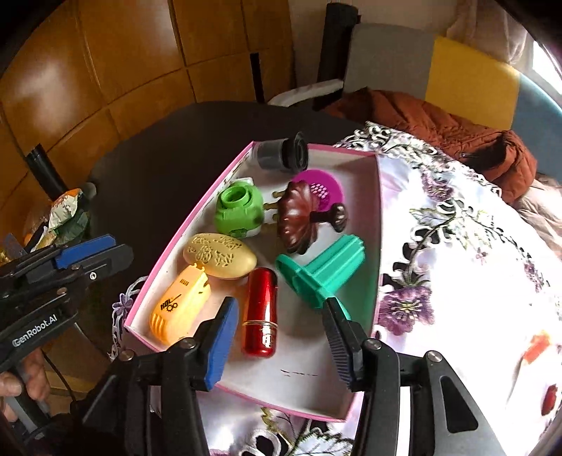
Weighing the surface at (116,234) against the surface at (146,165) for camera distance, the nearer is the surface at (116,234).
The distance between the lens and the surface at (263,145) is twenty-six centimetres.
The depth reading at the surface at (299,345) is fifteen centimetres.
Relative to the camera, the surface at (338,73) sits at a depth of seventy-five centimetres.
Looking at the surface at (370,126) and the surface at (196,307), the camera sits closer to the surface at (196,307).
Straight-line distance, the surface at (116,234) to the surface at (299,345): thirty centimetres.
